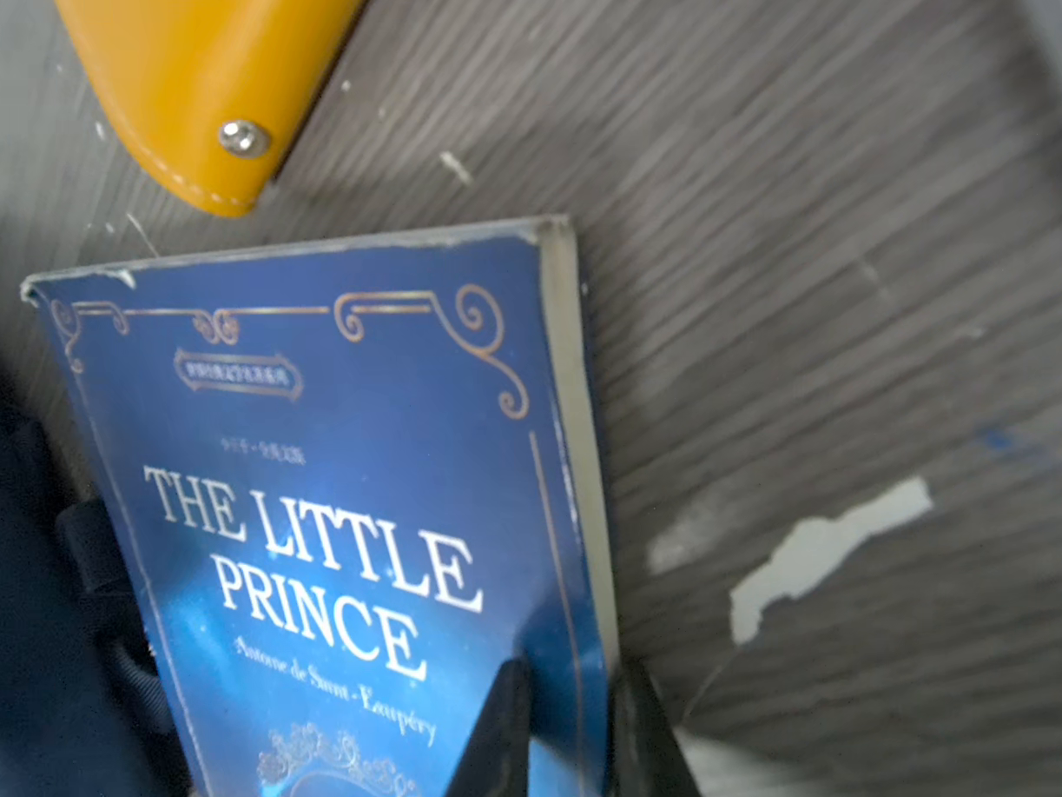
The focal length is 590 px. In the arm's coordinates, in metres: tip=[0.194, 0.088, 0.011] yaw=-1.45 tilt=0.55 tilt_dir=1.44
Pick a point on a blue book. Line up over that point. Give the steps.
Blue book: at (330, 405)
Where the gripper would land: (578, 684)
Gap right in the picture ≈ -0.040 m
Gap up in the picture ≈ 0.041 m
Picture right, in the arm's axes = (cos(yaw), sin(yaw)) = (cos(-1.45), sin(-1.45)) = (0.121, -0.993)
Picture up, in the arm's axes = (-sin(yaw), cos(yaw)) = (0.993, 0.121)
Move = gap right × picture right + gap up × picture up = -0.040 × (0.121, -0.993) + 0.041 × (0.993, 0.121) = (0.036, 0.045) m
Target = tip + move = (0.194, 0.088) + (0.036, 0.045) = (0.230, 0.133) m
Length of the move = √(0.036² + 0.045²) = 0.058 m
Lined up already (within 0.02 m)? 0.058 ≥ 0.02, so no
